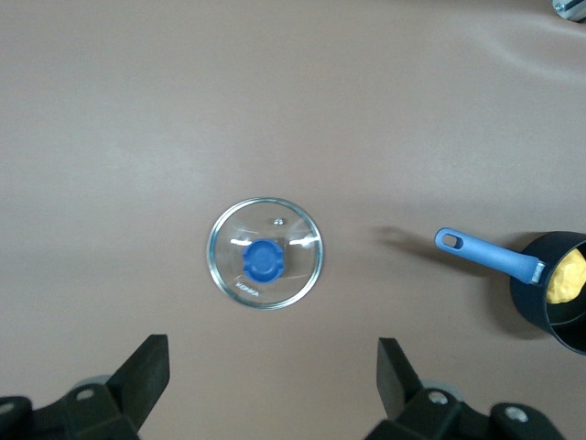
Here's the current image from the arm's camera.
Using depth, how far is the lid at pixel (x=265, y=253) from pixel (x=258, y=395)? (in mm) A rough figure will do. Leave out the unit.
248
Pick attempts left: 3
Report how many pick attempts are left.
3 pick attempts
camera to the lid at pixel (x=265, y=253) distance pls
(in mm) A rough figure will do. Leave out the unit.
487
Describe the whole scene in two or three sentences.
A clear round lid with a blue knob lies on a plain beige surface. To its right is a dark blue pot with a lighter blue handle and something yellow inside, partly cut off by the edge of the picture. Two black gripper fingers reach in from the bottom, and a bit of a shiny metallic object shows in the top right corner.
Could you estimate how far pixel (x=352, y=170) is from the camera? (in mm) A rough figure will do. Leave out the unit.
533
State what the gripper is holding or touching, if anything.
The gripper isn't holding or touching anything.
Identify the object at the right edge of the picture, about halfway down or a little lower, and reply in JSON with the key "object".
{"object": "pot"}
